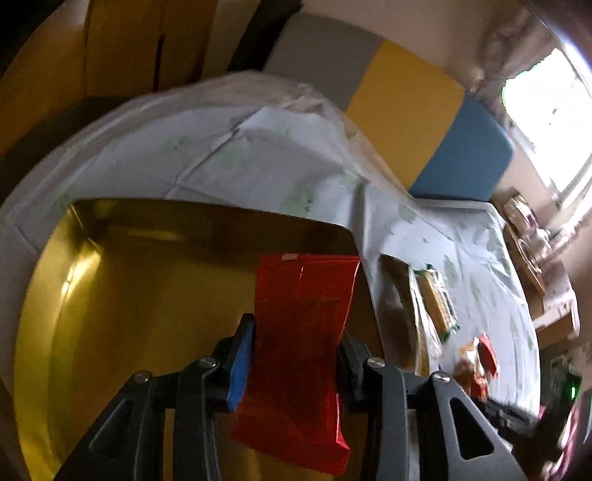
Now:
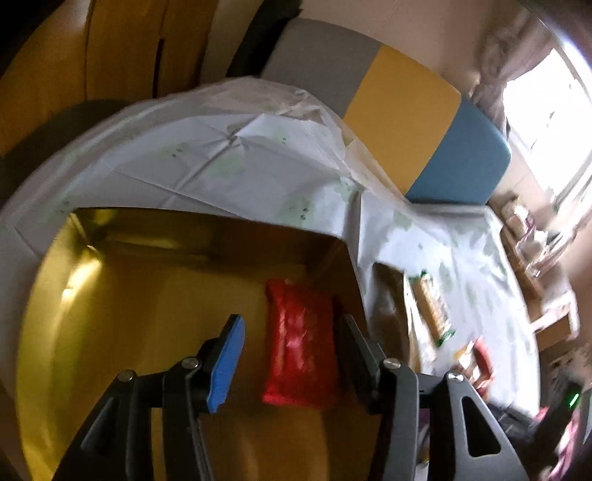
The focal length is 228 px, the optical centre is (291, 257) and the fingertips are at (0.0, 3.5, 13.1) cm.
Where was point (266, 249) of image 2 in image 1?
[271, 239]
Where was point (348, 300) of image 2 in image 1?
[356, 291]
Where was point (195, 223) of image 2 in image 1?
[198, 214]
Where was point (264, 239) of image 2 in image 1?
[269, 229]
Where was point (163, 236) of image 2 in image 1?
[165, 227]
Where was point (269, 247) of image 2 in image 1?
[274, 237]
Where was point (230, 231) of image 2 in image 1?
[234, 221]
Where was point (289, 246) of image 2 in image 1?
[294, 236]
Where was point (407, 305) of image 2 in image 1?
[413, 298]
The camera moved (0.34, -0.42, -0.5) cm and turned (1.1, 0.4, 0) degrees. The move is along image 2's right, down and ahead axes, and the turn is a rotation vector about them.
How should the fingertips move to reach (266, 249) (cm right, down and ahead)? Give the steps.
In image 1: (271, 239)
Lens distortion: small
With the camera's turn undone = (271, 239) rotated by (-1.1, -0.4, 0) degrees = (269, 243)
Disparity in y = 243 - 249 = -6 px, too small to triangulate
Estimated depth: about 21.1 cm
Right of the camera = (x - centre x) * depth / focal length = (266 - 291) * 21.1 / 228 = -2.3 cm
Down from the camera = (y - centre y) * depth / focal length = (249 - 257) * 21.1 / 228 = -0.7 cm
Offset = (right, down, depth) - fingertips = (-2.3, -0.7, 21.1) - (0.0, 3.5, 13.1) = (-2.3, -4.2, 8.0) cm
Between the fingers? no
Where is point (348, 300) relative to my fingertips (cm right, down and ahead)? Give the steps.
In image 1: (356, 291)
Lens distortion: small
With the camera's turn undone = (356, 291) rotated by (-1.1, -0.4, 0) degrees = (354, 295)
Disparity in x = 354 - 348 = 6 px, too small to triangulate
Estimated depth: about 18.8 cm
Right of the camera: about 4.9 cm
Down from the camera: about 3.6 cm
Offset = (right, down, depth) - fingertips = (4.9, 3.6, 18.8) - (0.0, 3.5, 13.1) = (4.9, 0.1, 5.7) cm
Between the fingers? no
